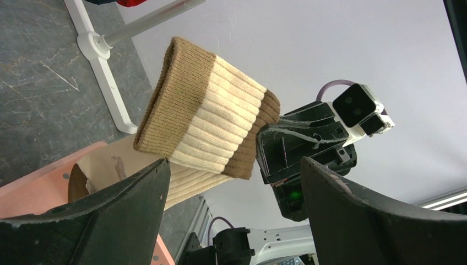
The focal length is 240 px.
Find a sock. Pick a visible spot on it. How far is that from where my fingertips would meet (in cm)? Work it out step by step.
Where the fingertips would meet: pixel (234, 163), depth ≈ 14.9 cm
Sock: pixel (211, 107), depth ≈ 14.4 cm
Forward = object depth - fingertip depth = 14.4 - 14.9 = -0.5 cm
Right of the fingertips ≈ -1.4 cm
Down from the fingertips ≈ -3.4 cm
Distance = sqrt(forward^2 + right^2 + down^2) = sqrt((-0.5)^2 + (-1.4)^2 + (-3.4)^2) = 3.7 cm
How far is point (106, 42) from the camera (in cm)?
46.0
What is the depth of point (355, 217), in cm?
7.8
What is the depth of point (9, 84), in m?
0.283
